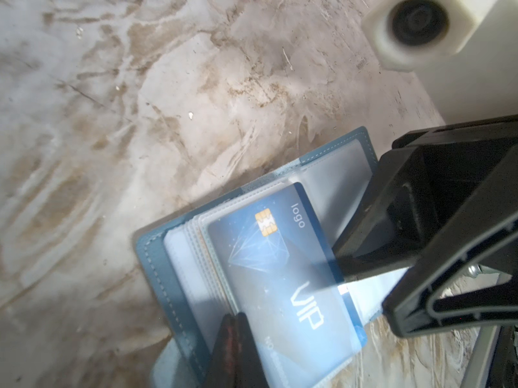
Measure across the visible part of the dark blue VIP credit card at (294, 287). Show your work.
Physical size ≈ 5.4 cm
Edges: (241, 311), (339, 269)
Apparent size = sqrt((339 - 241)^2 + (311 - 269)^2) = 107 px
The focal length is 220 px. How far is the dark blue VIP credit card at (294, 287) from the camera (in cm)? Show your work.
Depth = focal length * physical size / apparent size = 220 * 5.4 / 107 = 11.1 cm
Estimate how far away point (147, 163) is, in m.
0.103
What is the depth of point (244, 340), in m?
0.077
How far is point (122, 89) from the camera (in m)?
0.105
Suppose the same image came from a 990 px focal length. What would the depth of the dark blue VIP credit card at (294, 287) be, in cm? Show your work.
Depth = focal length * physical size / apparent size = 990 * 5.4 / 107 = 50.0 cm
